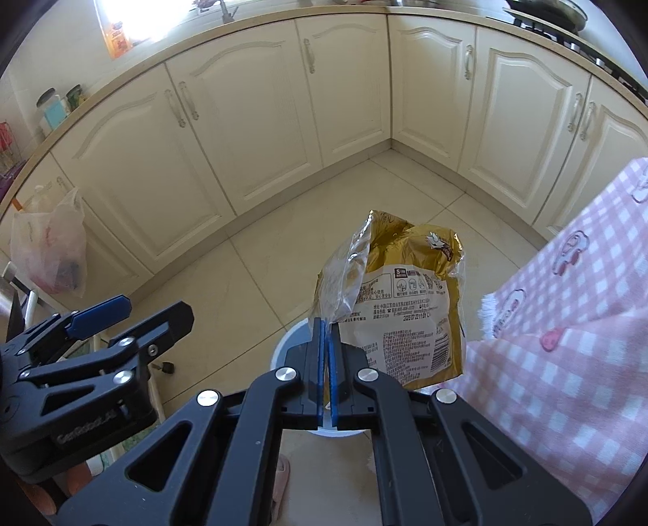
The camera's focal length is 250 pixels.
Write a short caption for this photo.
Gripper holding a gold packet in a kitchen
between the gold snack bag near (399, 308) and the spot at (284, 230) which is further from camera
The spot at (284, 230).
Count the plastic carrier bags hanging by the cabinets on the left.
One
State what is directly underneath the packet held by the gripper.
A round, pale bin is underneath the packet.
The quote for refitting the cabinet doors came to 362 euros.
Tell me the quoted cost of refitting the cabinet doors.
The quoted cost is 362 euros.
